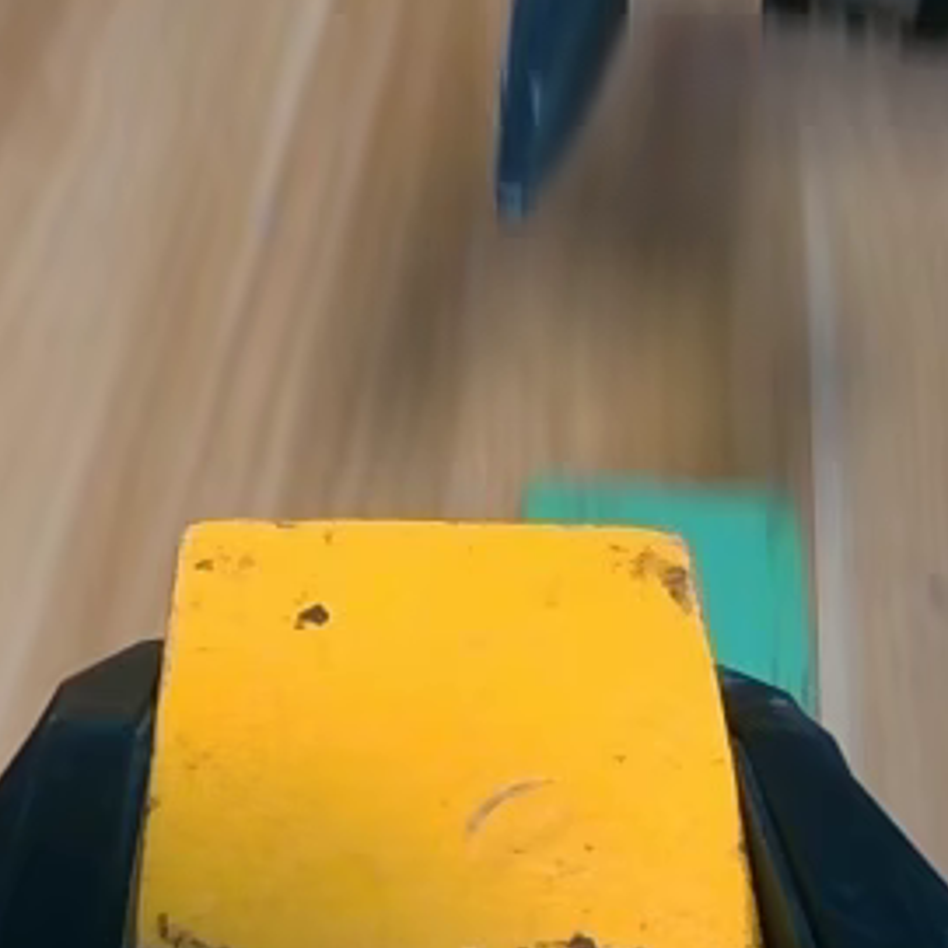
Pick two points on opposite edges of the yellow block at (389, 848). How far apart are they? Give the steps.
Real size ≈ 4.1 cm
Edges: (141, 848), (746, 848)
Size in pixels = 746 - 141 = 605 px
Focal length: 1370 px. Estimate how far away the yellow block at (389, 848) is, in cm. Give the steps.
Depth = focal length · real size / size in pixels = 1370 · 4.1 / 605 = 9.3 cm
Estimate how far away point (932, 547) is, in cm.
29.8
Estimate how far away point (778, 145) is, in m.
0.38
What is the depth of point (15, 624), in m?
0.30
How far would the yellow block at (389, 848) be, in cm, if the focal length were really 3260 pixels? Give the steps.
Depth = focal length · real size / size in pixels = 3260 · 4.1 / 605 = 22.1 cm
